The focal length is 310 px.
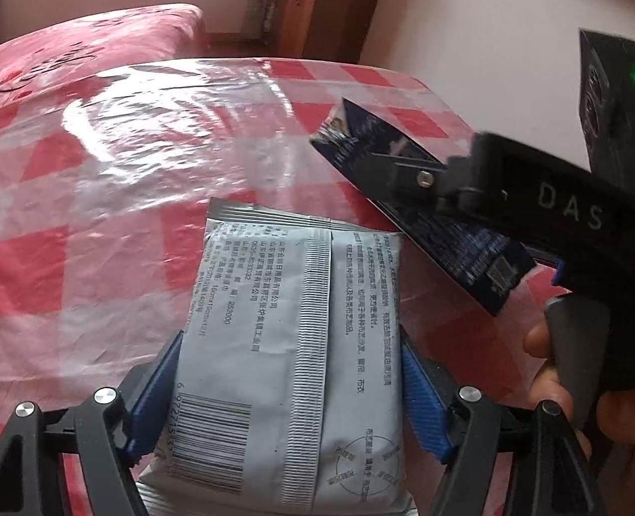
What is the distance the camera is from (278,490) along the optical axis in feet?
0.24

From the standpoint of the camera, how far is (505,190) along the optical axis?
67 millimetres

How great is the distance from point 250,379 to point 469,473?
0.231 feet

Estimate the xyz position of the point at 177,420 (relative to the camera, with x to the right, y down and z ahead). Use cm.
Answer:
(-4.3, 5.2, 8.1)

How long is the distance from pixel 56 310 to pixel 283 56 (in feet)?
6.03

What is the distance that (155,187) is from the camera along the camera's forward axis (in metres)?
0.16

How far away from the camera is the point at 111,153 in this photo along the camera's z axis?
17.0 cm

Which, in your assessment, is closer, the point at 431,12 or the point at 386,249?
the point at 386,249

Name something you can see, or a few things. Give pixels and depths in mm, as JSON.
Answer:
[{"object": "grey wipes packet", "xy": [293, 366], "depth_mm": 96}, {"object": "checked tablecloth", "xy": [41, 235], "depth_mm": 123}]

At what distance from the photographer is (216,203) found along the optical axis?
0.15m

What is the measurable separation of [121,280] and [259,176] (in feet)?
0.34

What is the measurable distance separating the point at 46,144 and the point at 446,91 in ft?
3.44

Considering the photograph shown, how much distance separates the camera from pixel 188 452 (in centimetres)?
7.6

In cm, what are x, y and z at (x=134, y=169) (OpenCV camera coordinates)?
(-11.6, -5.6, 16.6)

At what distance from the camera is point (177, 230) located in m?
0.15

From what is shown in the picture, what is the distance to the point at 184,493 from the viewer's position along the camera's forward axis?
7.1cm

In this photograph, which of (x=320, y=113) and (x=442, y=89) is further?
(x=442, y=89)
